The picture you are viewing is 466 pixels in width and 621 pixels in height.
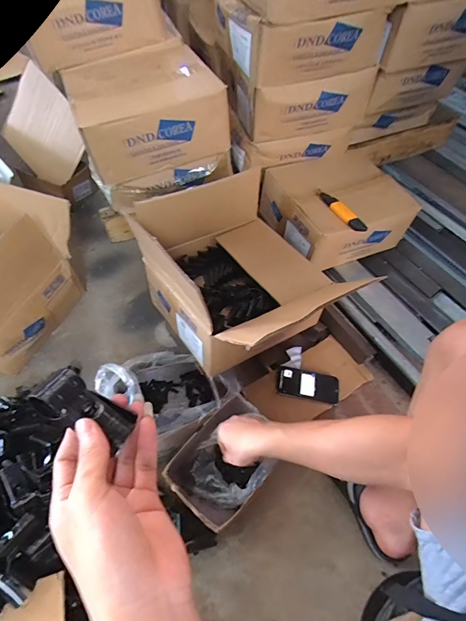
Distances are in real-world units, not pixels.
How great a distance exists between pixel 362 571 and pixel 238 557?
0.219 metres

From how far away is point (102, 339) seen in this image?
2.906 ft

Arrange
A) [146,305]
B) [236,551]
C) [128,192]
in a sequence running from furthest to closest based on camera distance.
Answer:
[146,305]
[128,192]
[236,551]

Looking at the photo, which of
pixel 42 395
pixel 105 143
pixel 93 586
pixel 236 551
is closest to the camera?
pixel 93 586

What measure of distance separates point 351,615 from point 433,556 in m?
0.247

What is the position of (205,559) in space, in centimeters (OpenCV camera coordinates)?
(-4.8, 44.2, 62.0)

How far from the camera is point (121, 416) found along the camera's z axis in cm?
29.0

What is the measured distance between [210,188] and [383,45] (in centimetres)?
61.0

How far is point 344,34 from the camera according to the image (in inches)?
29.93

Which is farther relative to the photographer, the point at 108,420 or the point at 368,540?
the point at 368,540

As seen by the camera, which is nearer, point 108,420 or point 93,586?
point 93,586

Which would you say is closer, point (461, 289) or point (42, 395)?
point (42, 395)

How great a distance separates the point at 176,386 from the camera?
0.816 meters

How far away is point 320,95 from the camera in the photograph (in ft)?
2.858

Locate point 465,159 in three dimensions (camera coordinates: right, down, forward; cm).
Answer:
(95.7, -62.1, 143.9)

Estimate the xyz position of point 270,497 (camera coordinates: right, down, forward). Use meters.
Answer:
(0.074, 0.366, 0.686)

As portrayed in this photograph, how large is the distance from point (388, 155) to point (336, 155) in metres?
0.287

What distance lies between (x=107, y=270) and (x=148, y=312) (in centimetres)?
21.1

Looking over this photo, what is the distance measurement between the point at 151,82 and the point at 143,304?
21.05 inches

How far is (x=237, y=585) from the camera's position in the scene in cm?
60.4

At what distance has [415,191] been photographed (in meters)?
1.182

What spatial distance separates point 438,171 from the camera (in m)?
1.428

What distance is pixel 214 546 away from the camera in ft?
2.080
